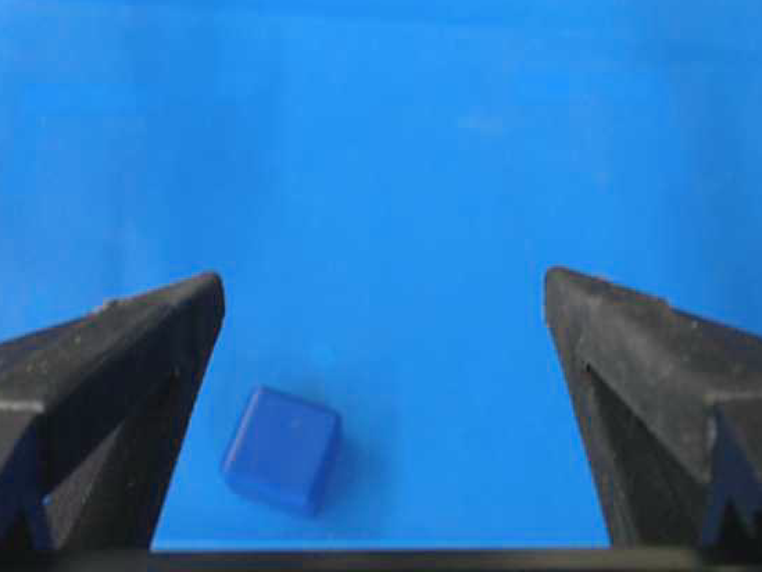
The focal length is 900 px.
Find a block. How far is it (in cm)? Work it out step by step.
Location: (281, 450)
Endpoints: (266, 504), (303, 398)
Apparent size = √((303 - 266)² + (504 - 398)²) = 112 px
True size ≈ 4.6 cm
Depth = focal length · true size / apparent size = 900 · 4.6 / 112 = 37.0 cm
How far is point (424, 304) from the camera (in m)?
0.441
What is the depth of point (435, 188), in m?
0.468
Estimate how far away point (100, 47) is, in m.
0.493
